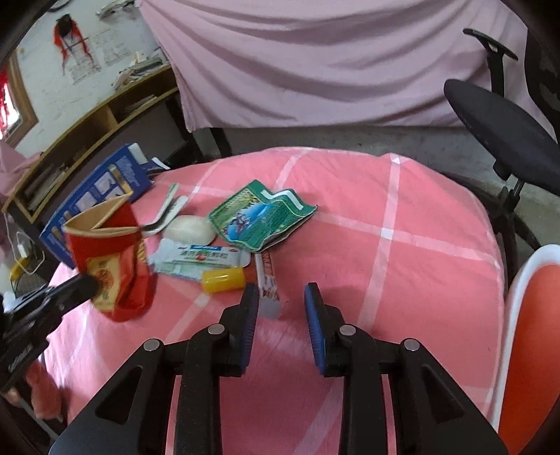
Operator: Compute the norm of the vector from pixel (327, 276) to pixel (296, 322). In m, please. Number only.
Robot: 0.036
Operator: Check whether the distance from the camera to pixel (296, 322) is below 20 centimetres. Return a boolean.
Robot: True
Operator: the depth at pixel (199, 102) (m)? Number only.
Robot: 0.895
